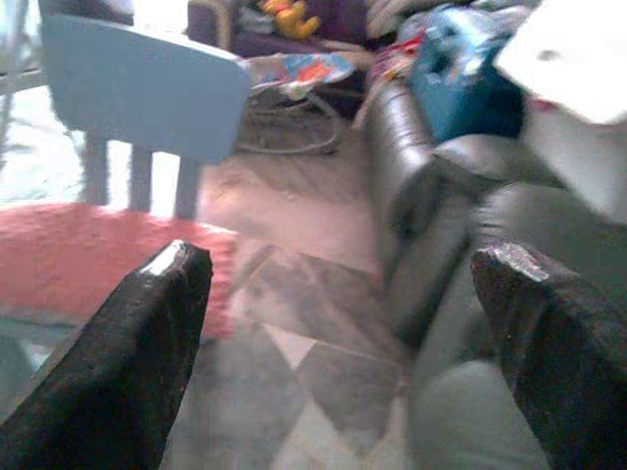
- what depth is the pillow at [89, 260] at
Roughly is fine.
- about 59 centimetres
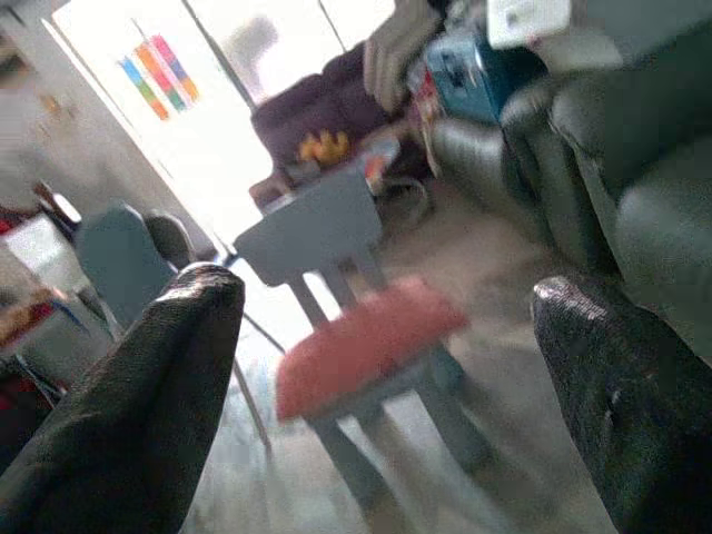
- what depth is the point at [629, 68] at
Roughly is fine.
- about 82 centimetres
